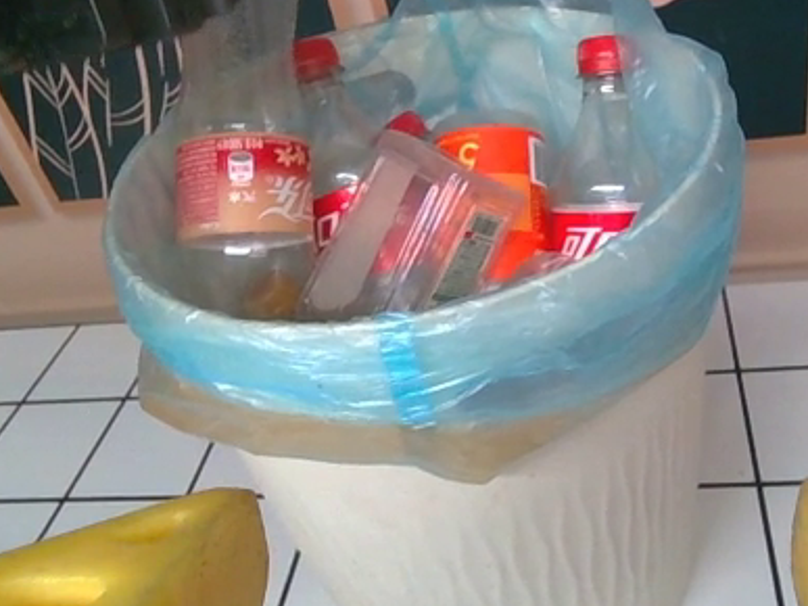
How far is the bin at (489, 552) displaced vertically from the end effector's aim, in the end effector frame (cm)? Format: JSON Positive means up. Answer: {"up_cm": -19.2}
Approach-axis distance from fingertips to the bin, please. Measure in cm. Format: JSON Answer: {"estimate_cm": 16.8}
